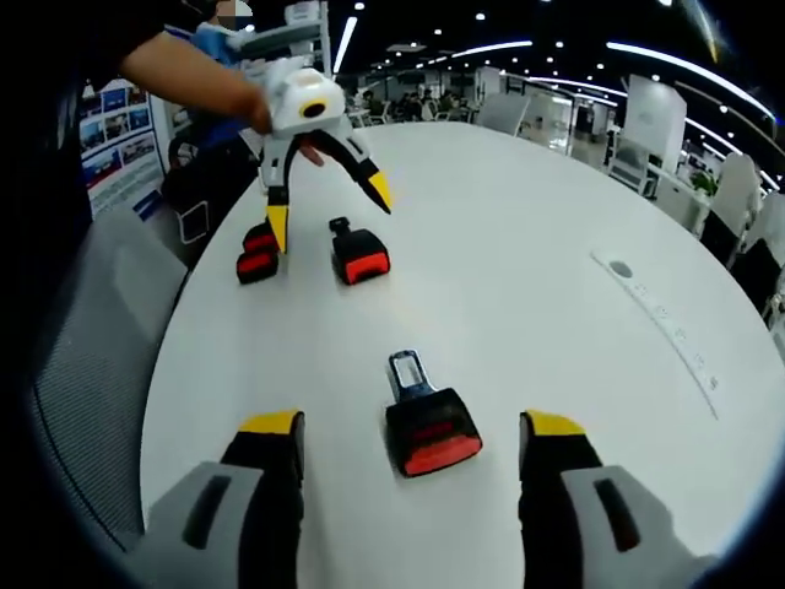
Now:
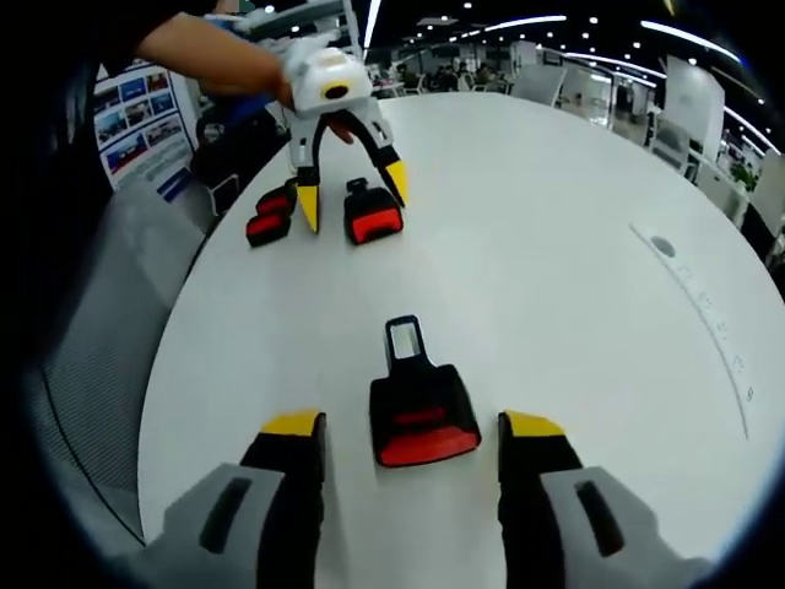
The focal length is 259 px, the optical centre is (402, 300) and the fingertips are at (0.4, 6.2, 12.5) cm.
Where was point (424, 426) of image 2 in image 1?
[435, 438]
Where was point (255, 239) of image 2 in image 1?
[246, 277]
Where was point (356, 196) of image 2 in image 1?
[341, 238]
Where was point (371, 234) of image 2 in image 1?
[361, 276]
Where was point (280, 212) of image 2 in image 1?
[268, 250]
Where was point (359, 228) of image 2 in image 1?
[351, 271]
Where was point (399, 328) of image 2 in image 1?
[401, 361]
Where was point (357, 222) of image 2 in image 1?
[349, 265]
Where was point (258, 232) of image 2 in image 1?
[249, 270]
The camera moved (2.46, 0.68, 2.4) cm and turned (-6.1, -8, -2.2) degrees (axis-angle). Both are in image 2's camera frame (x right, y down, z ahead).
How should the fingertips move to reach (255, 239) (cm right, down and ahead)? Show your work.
Same point in image 1: (246, 277)
Lens distortion: significant, but it mostly cancels in the depth
Without the rotation = (246, 277) rotated by (6.1, 8, 2.2) degrees = (291, 246)
Parallax in x = 291 - 255 = 36 px
Pixels from centre = 291 - 402 = -111 px
Depth = (focal length * move right - pixels from centre * move ahead) / parallax = (259 * 2.46 - (-111) * 2.4) / 36 = (637.14 - (-266.4)) / 36 = 903.54 / 36 = 25.1 cm
Right of the camera: about -16.5 cm
Down from the camera: about -6.8 cm
Offset = (right, down, depth) - fingertips = (-16.5, -6.8, 25.1) - (0.4, 6.2, 12.5) = (-16.9, -13.0, 12.6) cm
Would the fingertips close on that exact spot? no
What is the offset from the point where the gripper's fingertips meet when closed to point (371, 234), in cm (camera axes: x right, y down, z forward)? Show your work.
Same point in image 1: (361, 276)
Lens distortion: small
Without the rotation = (361, 276) rotated by (6.1, 8, 2.2) degrees = (399, 247)
Parallax in x = 399 - 371 = 28 px
Pixels from centre = 399 - 402 = -3 px
Depth = (focal length * move right - pixels from centre * move ahead) / parallax = (259 * 2.46 - (-3) * 2.4) / 28 = (637.14 - (-7.2)) / 28 = 644.34 / 28 = 23.0 cm
Right of the camera: about -2.9 cm
Down from the camera: about -6.0 cm
Offset = (right, down, depth) - fingertips = (-2.9, -6.0, 23.0) - (0.4, 6.2, 12.5) = (-3.3, -12.2, 10.5) cm
Would the fingertips close on that exact spot? no
